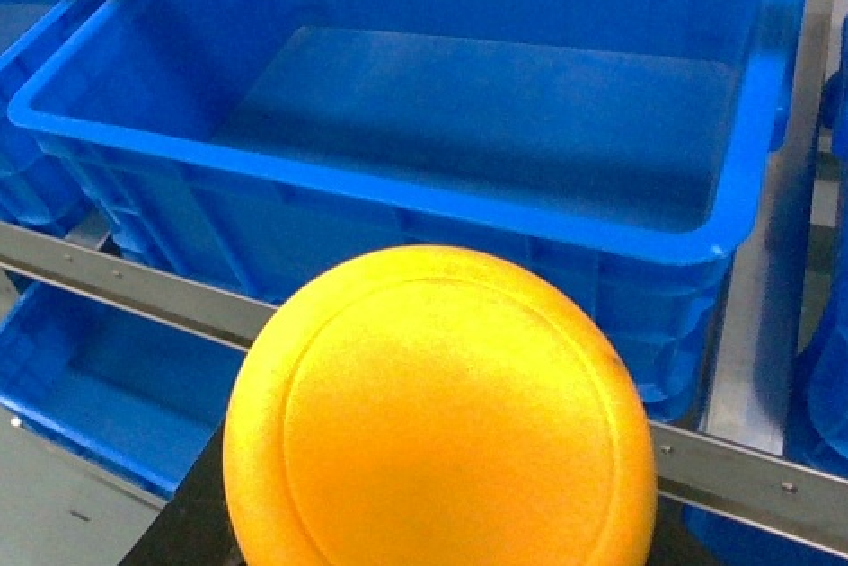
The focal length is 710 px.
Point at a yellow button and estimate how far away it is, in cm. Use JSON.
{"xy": [441, 455], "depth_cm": 6.4}
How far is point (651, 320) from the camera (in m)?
0.323
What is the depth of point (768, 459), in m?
0.353
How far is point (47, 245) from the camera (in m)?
0.605
